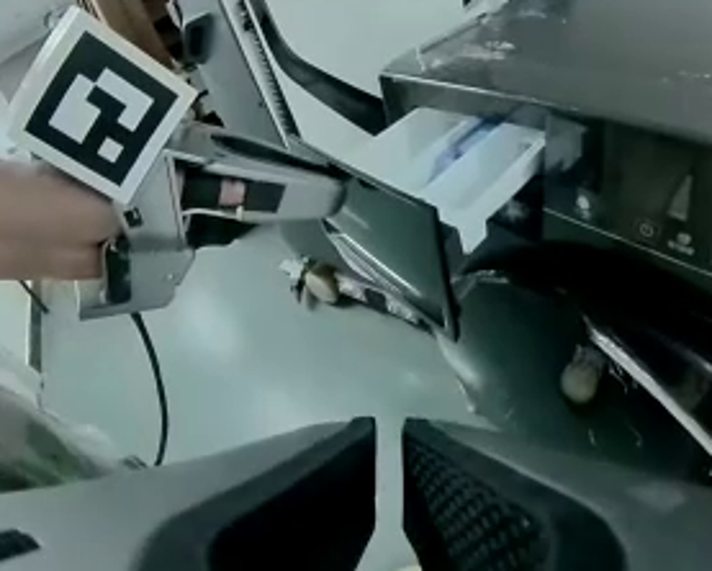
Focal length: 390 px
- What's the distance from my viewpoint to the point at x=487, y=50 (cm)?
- Its depth is about 34.5 centimetres.
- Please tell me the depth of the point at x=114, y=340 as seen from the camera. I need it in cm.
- Somewhere near 171.2 centimetres.
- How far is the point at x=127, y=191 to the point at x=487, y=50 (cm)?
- ~36.3 centimetres
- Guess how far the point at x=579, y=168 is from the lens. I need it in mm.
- Close to 258 millimetres.
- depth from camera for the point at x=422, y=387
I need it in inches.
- Its depth is about 44.3 inches.
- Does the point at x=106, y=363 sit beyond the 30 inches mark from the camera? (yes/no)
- yes
